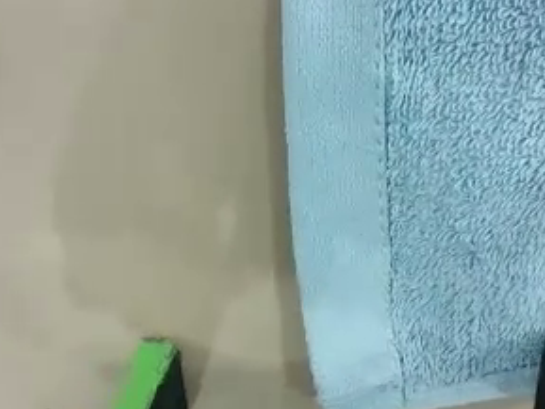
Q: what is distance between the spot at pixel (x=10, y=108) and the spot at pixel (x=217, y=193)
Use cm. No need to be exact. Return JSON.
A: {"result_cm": 4}
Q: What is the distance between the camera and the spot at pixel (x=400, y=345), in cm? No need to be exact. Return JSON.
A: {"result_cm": 14}
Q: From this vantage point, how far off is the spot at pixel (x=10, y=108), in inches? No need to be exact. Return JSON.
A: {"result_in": 5}
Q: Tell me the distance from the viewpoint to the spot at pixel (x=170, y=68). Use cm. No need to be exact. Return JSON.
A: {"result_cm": 12}
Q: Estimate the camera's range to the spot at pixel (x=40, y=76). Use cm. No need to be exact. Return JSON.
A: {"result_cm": 12}
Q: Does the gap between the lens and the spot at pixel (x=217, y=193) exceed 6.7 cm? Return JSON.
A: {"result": true}
